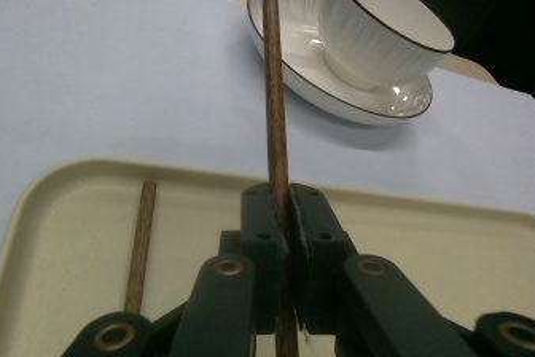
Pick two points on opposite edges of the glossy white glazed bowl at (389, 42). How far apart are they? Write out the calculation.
Actual size ≈ 10.4 cm
Opposite edges: (324, 44), (452, 44)
Size in the image = 452 - 324 = 128 px
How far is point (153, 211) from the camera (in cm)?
16.9
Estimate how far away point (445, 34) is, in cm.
28.8
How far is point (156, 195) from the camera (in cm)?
17.6
